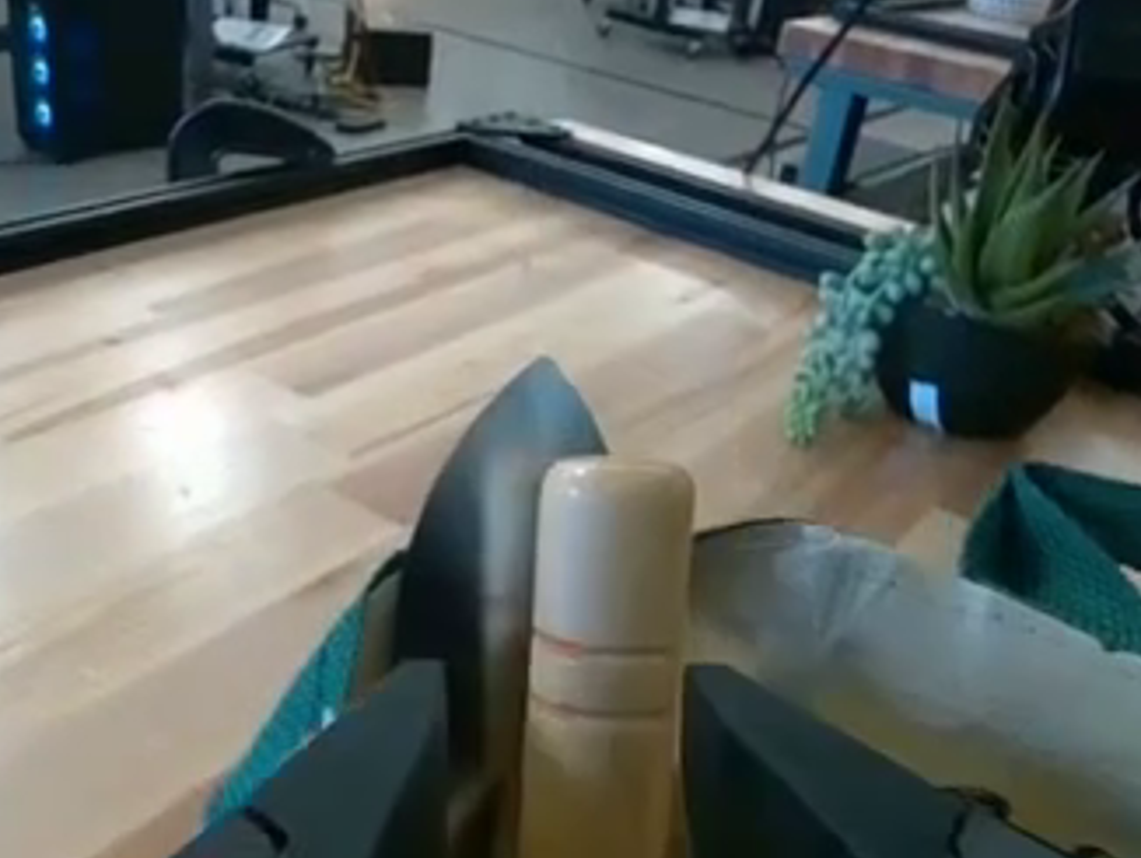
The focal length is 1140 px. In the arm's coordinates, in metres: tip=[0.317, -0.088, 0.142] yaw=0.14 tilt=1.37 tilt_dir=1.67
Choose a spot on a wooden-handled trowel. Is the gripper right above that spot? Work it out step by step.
Wooden-handled trowel: pixel (596, 705)
Going straight down, the gripper lands at: (560, 718)
Offset right in the image ≈ 0.001 m
Offset up in the image ≈ -0.004 m
Image right, in the arm's axes = (cos(yaw), sin(yaw)) = (cos(0.14), sin(0.14)) = (0.990, 0.140)
Image up, in the arm's axes = (-sin(yaw), cos(yaw)) = (-0.140, 0.990)
Move = offset right · image right + offset up · image up = 0.001 · (0.990, 0.140) + (-0.004) · (-0.140, 0.990) = (0.002, -0.004) m
Goal = tip + move = (0.317, -0.088) + (0.002, -0.004) = (0.319, -0.092) m
Length of the move = √(0.002² + (-0.004)²) = 0.004 m
Lined up (within 0.02 m)? 0.004 < 0.02, so yes
